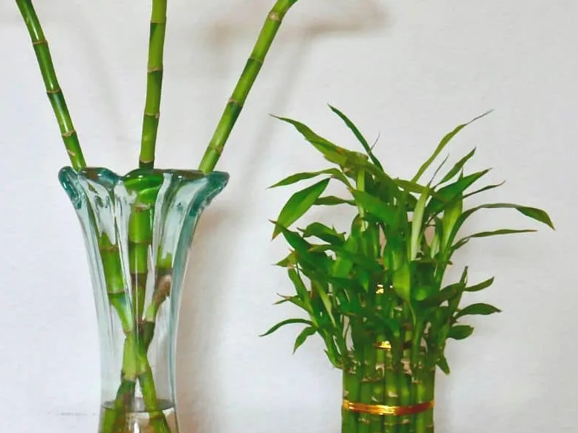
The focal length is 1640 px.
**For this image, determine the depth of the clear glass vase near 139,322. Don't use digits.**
Four feet

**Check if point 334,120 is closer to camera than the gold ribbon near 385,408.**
No

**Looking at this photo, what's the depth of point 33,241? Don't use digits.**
Five feet

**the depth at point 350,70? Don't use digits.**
Five feet

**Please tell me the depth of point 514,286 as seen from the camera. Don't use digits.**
Five feet

